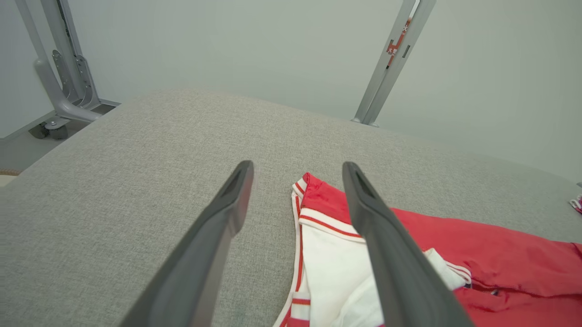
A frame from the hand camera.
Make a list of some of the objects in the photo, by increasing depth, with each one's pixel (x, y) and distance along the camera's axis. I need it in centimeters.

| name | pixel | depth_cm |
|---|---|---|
| red and white shirt | [501, 276] | 21.3 |
| gray metal stand | [389, 66] | 66.8 |
| gray metal stand | [63, 107] | 70.8 |

